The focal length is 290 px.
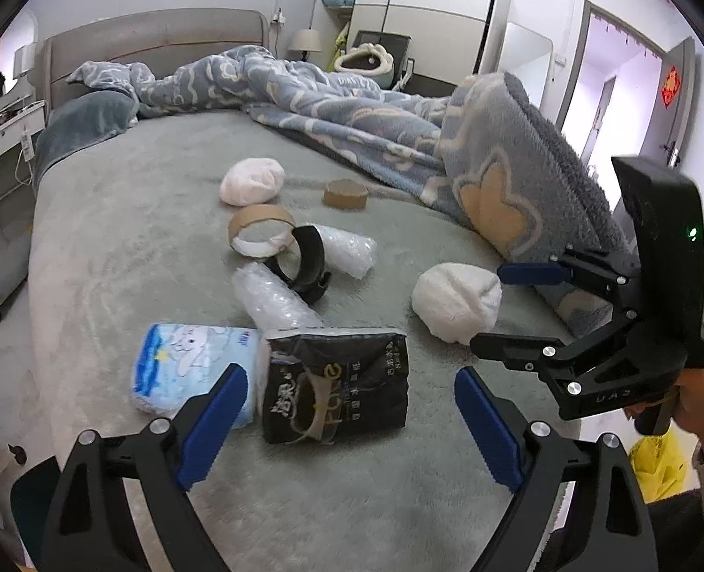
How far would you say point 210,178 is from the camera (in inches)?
13.54

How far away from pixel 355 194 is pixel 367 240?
0.385 feet

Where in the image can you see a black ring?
[304, 264]

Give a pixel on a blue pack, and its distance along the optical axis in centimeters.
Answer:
(187, 367), 13.2 centimeters

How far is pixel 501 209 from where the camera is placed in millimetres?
258

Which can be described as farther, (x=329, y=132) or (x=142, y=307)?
(x=329, y=132)

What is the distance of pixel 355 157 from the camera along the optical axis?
41.3cm

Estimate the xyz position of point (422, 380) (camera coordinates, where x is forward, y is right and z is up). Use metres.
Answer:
(0.169, 0.044, -0.059)

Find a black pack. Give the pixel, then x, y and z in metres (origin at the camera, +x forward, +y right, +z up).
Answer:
(334, 386), at (0.127, -0.008, -0.046)

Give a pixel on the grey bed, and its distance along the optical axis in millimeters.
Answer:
(117,240), 225 millimeters

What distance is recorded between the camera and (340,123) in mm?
473

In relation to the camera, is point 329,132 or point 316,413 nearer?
point 316,413

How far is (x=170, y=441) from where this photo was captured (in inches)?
2.43

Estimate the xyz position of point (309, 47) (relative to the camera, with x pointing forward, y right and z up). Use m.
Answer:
(1.706, -0.338, 1.928)

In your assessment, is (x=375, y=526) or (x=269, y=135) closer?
(x=375, y=526)

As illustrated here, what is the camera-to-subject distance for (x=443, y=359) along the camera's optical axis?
7.20 inches

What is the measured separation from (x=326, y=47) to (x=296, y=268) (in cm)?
267.8

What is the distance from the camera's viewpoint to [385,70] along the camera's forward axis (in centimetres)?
148.4

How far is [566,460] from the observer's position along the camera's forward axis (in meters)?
0.049

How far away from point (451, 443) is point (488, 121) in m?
0.300

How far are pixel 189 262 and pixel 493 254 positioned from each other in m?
0.302
